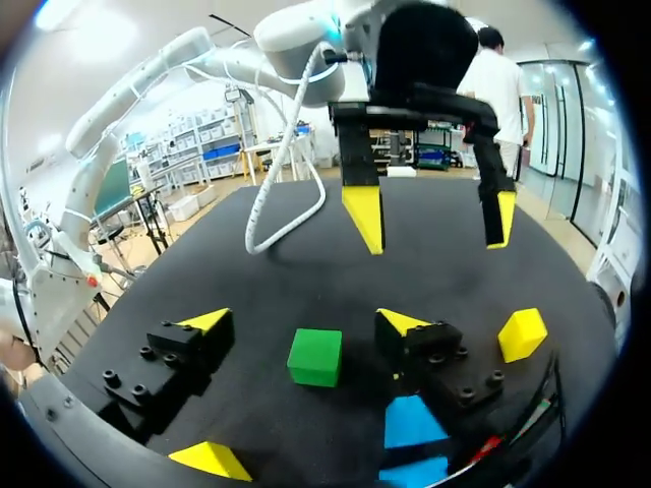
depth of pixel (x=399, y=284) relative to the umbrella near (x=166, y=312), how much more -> I don't see the umbrella anywhere in the frame.
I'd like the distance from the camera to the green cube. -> Its depth is about 11.3 centimeters.
